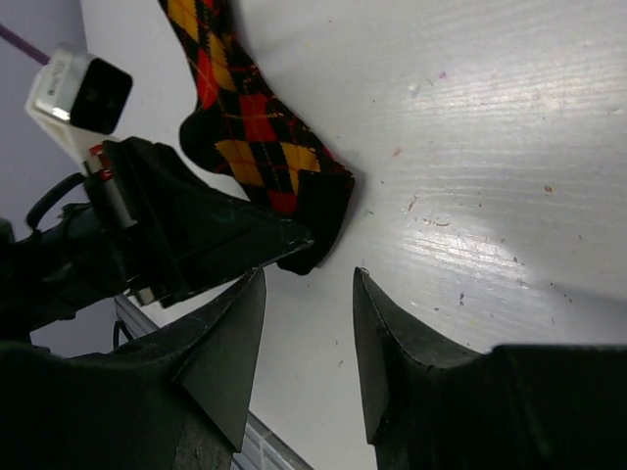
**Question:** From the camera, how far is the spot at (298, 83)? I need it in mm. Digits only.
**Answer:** 244

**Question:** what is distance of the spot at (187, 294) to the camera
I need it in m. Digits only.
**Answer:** 0.22

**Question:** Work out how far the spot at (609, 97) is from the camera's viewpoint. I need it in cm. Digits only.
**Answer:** 13

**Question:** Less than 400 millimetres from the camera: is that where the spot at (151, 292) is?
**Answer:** yes

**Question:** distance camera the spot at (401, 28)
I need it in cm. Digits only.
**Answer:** 18

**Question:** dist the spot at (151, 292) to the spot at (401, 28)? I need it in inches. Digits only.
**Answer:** 7

